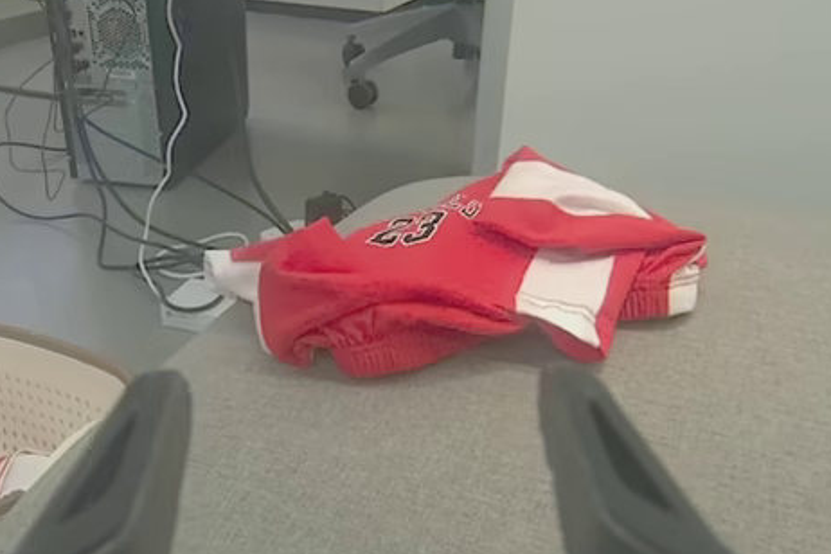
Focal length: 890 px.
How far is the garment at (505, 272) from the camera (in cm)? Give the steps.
True size: about 19.4 cm
Endpoints: (269, 351), (665, 219)
Apparent size = sqrt((665 - 269)^2 + (351 - 219)^2) = 417 px
Distance = focal length * true size / apparent size = 890 * 19.4 / 417 = 41.4 cm
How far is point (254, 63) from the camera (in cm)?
254.6
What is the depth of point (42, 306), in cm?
125.5
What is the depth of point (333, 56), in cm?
262.3
